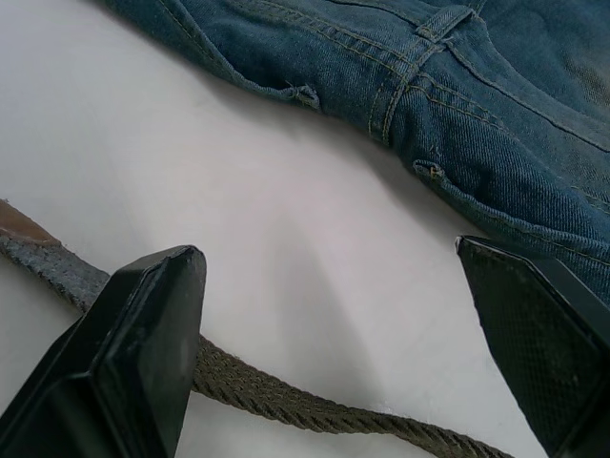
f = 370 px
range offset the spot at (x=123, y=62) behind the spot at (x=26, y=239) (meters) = 0.066
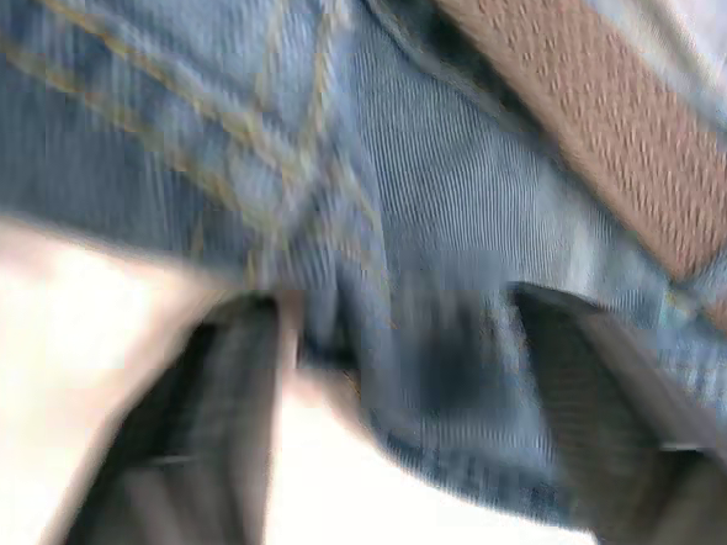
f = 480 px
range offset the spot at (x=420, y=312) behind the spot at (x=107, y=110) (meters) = 0.035
